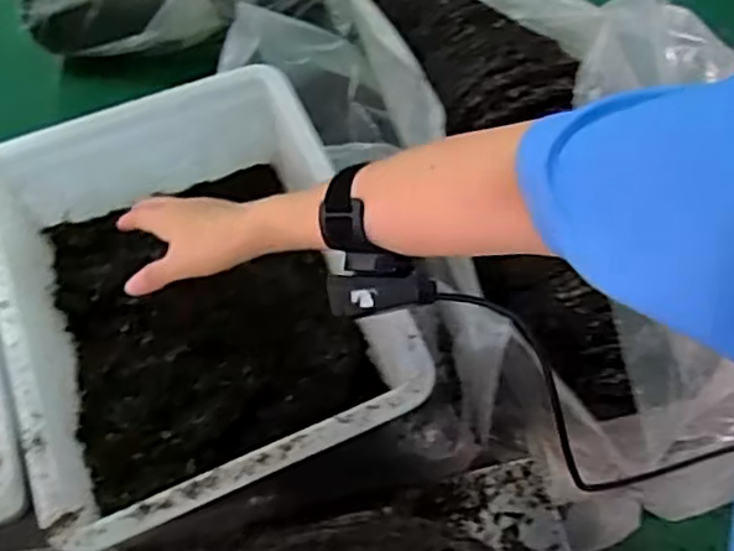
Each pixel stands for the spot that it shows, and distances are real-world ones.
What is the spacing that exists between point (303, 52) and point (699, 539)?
100.4cm

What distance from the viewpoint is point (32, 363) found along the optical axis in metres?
0.57

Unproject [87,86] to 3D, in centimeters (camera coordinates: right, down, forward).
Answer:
(-67.4, -46.0, 186.3)

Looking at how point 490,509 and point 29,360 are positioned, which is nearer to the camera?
point 29,360

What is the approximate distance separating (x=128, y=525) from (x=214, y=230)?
0.20 m

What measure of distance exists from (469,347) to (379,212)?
0.780 feet

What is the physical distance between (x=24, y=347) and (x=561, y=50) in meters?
0.60

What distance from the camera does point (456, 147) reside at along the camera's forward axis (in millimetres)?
425

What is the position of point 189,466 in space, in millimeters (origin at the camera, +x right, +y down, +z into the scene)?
(-130, 142, 573)

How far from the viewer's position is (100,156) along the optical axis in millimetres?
696

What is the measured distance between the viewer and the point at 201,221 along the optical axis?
555mm

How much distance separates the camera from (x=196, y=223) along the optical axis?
1.825ft

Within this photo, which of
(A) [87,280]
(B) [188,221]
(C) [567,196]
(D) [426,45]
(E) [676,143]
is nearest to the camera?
(E) [676,143]

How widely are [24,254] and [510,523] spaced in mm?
484

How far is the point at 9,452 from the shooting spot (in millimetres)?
529

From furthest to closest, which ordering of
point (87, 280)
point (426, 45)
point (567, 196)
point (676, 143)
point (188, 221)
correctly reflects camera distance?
point (426, 45)
point (87, 280)
point (188, 221)
point (567, 196)
point (676, 143)

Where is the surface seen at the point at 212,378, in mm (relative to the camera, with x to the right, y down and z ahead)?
(-120, 80, 601)

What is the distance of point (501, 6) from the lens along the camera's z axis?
0.84 meters

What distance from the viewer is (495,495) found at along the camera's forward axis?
69.4 cm

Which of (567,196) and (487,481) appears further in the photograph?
(487,481)

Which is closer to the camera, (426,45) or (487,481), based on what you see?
(487,481)

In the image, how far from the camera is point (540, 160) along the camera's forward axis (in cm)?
37.1

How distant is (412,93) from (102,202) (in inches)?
13.21
